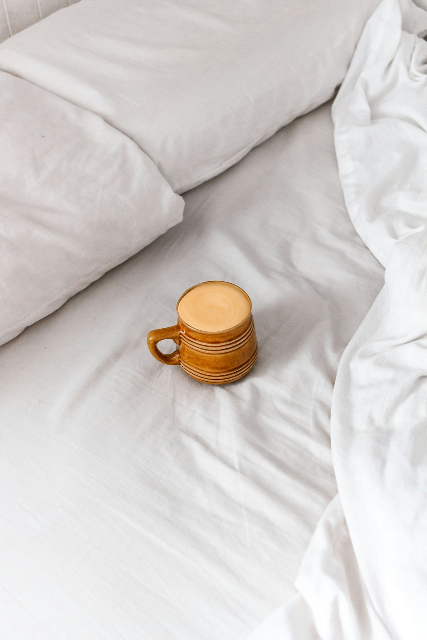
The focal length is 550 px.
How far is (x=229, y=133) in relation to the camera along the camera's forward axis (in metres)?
0.73

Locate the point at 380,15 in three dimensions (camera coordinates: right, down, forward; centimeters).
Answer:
(27, -48, 88)

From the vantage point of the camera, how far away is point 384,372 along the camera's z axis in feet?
1.65

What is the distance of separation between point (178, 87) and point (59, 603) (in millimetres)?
589

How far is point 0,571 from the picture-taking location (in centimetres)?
43

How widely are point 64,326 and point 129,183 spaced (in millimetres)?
178

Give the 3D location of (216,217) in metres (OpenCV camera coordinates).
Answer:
(0.00, -0.14, 0.73)

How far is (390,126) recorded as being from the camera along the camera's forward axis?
0.77 metres

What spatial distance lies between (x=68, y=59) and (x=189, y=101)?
169mm

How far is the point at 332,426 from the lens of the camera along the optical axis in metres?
0.48

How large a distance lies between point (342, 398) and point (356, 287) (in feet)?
0.60

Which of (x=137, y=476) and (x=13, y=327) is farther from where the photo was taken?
(x=13, y=327)

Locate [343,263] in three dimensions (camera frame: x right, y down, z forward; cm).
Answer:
(16, -7, 66)

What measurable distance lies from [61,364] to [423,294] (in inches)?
14.4

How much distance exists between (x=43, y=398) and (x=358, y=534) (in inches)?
12.4

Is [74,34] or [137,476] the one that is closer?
[137,476]

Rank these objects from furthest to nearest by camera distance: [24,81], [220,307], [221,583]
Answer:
1. [24,81]
2. [220,307]
3. [221,583]

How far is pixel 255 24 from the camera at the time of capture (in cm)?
80

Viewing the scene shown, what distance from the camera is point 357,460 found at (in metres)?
0.45

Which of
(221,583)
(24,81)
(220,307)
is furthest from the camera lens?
(24,81)

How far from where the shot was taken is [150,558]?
43cm

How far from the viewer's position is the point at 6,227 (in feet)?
1.81

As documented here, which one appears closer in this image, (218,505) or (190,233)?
(218,505)
